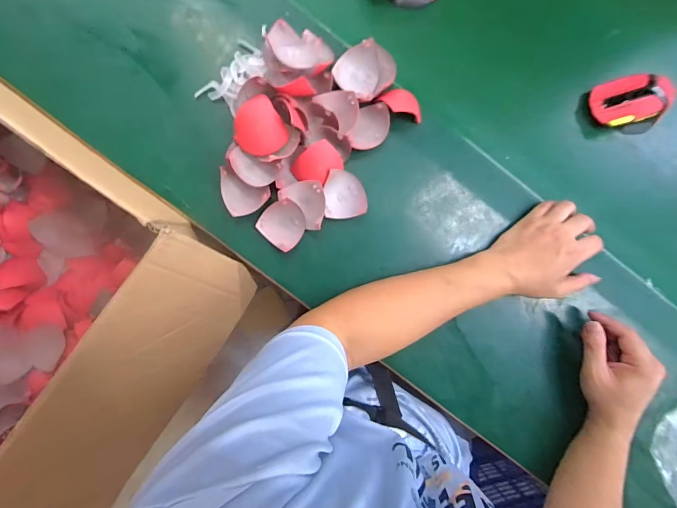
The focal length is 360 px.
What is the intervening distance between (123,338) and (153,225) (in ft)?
0.414

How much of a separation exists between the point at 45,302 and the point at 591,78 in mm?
880

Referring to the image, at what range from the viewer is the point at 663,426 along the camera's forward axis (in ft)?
1.561

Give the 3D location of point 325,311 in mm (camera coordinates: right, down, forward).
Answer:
(-16, 68, 418)

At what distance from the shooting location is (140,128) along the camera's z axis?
437 mm

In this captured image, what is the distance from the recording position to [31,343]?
46.1 cm

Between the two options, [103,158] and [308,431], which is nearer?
[308,431]

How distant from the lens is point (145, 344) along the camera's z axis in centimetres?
40.1

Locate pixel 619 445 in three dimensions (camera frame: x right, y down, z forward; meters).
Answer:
(0.338, 0.231, 0.428)

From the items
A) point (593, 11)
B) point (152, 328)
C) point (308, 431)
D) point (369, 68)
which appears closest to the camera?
point (308, 431)

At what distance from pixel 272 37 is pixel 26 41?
0.280m

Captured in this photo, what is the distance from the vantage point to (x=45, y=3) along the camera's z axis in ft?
1.401

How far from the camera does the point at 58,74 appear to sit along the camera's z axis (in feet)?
1.358

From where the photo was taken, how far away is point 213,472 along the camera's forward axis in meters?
0.212

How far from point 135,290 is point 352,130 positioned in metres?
0.305

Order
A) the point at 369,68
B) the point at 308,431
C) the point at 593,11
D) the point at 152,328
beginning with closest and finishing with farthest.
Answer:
the point at 308,431, the point at 152,328, the point at 369,68, the point at 593,11

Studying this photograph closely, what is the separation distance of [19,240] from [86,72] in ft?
0.854

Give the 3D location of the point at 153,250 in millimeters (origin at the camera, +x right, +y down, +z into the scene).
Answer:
(-185, -4, 357)

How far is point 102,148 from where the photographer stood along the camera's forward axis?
1.419 feet

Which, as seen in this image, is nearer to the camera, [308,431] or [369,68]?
[308,431]

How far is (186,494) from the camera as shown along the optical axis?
19.8 cm

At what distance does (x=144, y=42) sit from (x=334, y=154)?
0.272 m
